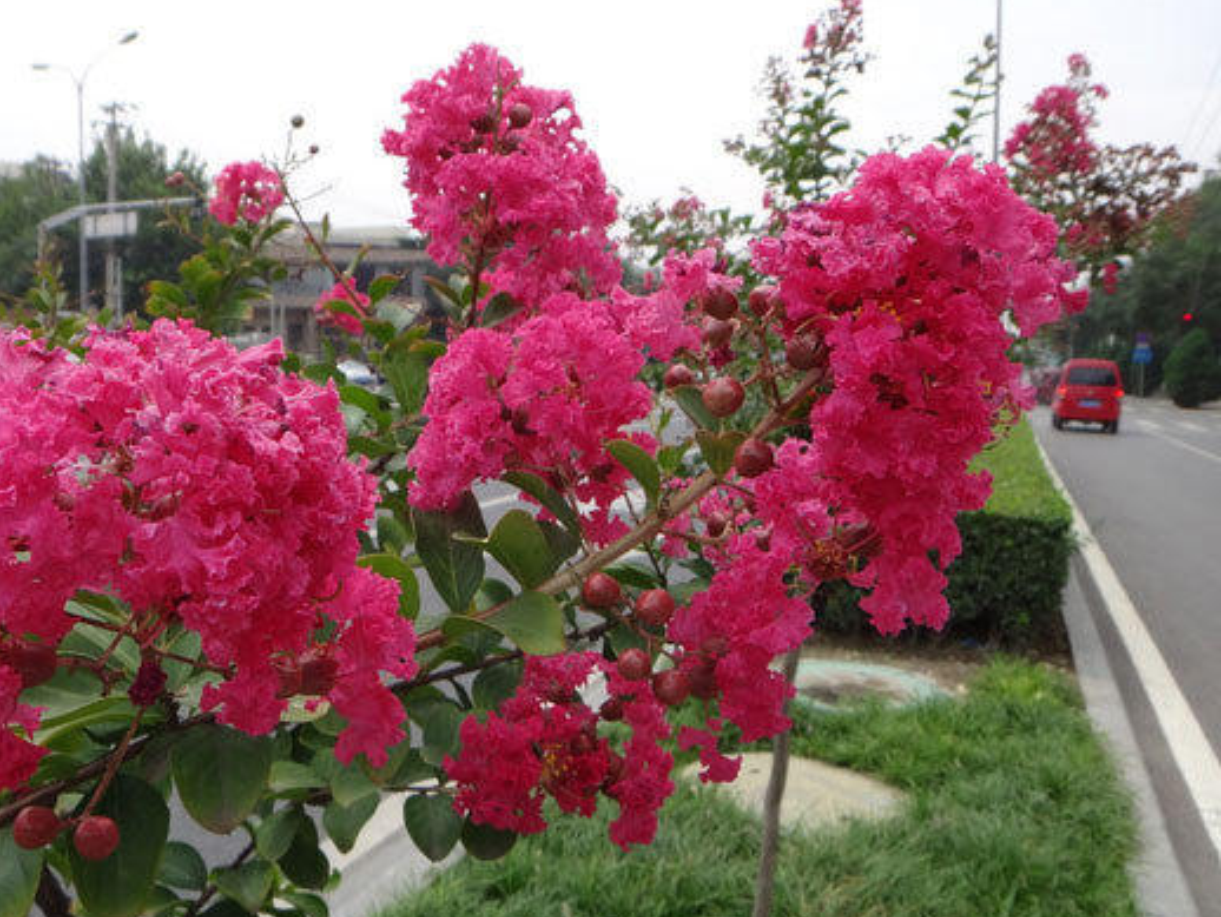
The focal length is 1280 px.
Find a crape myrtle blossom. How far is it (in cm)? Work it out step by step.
Location: (873, 418)
Endpoints: (717, 776), (986, 168)
Apparent span = sqrt((986 - 717)**2 + (776 - 168)**2) = 665 px
Physical span ~ 23.2 cm
Distance = focal length * physical span / apparent span = 1280 * 23.2 / 665 = 44.7 cm
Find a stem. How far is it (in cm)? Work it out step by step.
Location: (651, 519)
Endpoints: (416, 647), (821, 378)
Apparent span = sqrt((821 - 416)**2 + (647 - 378)**2) = 486 px
Physical span ~ 18.2 cm
Distance = focal length * physical span / apparent span = 1280 * 18.2 / 486 = 47.9 cm
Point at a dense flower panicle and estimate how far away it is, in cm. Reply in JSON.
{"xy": [123, 524], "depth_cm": 35.5}
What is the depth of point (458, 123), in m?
0.651
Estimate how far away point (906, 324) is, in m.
0.433
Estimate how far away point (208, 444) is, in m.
0.359
